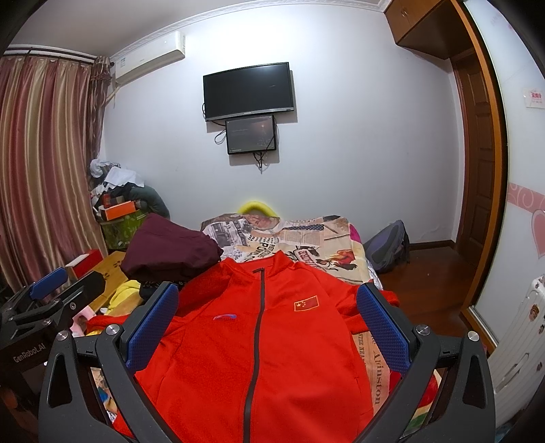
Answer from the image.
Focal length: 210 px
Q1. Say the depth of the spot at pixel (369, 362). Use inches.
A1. 11.0 in or so.

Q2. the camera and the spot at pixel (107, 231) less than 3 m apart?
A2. yes

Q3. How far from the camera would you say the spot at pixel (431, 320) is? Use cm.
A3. About 88.9 cm.

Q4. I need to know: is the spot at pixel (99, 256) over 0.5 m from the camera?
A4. yes

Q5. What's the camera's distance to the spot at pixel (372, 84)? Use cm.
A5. 130.0 cm from the camera.

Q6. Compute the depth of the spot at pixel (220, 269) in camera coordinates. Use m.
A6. 0.586 m.

